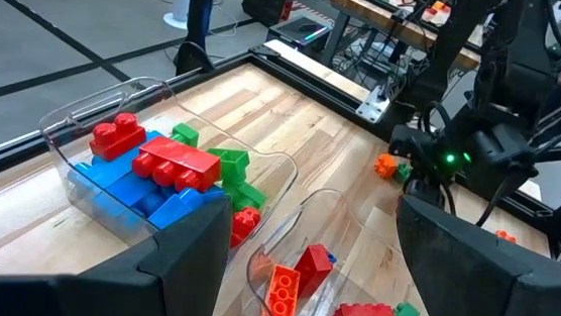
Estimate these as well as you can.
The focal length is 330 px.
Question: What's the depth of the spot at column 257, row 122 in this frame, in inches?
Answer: Around 24.7 inches.

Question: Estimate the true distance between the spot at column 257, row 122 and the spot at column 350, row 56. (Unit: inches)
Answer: I'd say 88.2 inches.

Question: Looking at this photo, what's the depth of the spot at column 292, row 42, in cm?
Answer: It's 184.1 centimeters away.

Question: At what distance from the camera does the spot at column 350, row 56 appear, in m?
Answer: It's about 2.641 meters away.

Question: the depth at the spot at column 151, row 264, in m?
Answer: The depth is 0.063 meters.

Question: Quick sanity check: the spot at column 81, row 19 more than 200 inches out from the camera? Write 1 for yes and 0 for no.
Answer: 0

